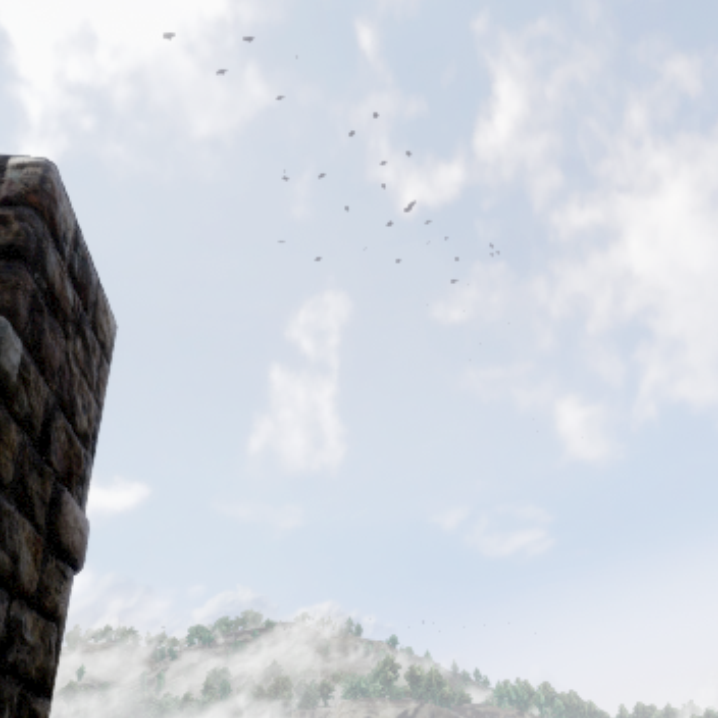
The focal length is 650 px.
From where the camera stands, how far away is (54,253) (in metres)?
3.67

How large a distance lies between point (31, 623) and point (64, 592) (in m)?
0.40

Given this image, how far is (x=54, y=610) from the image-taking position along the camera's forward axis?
344 centimetres

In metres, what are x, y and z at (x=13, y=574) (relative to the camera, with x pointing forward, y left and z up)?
(3.03, 1.46, -0.97)

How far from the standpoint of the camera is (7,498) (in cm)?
301

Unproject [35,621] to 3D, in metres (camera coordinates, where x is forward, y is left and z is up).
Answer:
(3.23, 1.48, -1.26)

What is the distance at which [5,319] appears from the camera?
10.00ft

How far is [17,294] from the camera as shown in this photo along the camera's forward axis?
3249 millimetres

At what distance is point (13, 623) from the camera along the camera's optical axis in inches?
118

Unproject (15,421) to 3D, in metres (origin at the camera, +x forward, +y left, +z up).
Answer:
(3.13, 1.45, -0.31)

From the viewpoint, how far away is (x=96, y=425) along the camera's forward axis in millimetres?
4225

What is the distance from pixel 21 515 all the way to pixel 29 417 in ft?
1.47

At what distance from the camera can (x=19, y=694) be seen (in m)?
3.01

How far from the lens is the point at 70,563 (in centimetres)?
367
